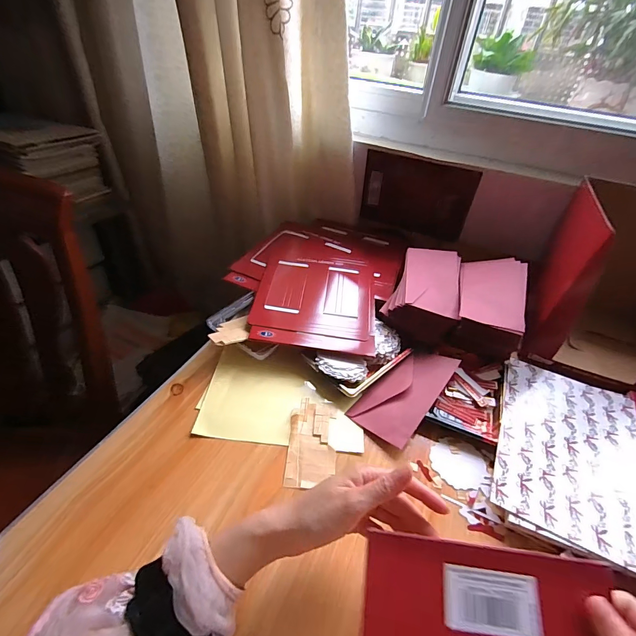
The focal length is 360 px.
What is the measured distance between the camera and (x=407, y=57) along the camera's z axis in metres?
1.125

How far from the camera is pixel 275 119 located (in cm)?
75.9

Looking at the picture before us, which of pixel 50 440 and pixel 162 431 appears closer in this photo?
pixel 162 431

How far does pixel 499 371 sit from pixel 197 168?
0.854 m

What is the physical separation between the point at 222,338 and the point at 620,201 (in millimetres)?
785

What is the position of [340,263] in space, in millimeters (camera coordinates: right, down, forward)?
(45, -108, 721)

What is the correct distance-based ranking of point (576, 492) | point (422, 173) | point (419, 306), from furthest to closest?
point (422, 173), point (419, 306), point (576, 492)

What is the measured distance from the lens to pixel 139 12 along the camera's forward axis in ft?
2.383

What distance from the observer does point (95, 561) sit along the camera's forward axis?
0.356 metres

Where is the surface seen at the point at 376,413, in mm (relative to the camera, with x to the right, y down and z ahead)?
(81, 132, 502)

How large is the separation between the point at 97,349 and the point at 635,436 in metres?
0.881

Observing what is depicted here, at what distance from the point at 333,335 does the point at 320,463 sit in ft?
0.674

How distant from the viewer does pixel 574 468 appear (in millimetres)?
451

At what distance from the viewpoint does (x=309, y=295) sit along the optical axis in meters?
0.643

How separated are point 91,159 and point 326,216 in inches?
24.09

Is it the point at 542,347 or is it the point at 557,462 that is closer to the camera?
the point at 557,462

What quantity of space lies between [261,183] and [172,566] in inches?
28.88

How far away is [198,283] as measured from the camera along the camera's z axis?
1.174 m

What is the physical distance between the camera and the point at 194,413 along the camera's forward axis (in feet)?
1.611

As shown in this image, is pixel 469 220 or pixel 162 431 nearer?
pixel 162 431

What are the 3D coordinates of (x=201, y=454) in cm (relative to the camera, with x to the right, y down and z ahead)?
(-14.4, 16.8, 44.9)

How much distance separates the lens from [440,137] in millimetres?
750

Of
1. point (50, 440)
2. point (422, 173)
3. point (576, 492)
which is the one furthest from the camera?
point (50, 440)
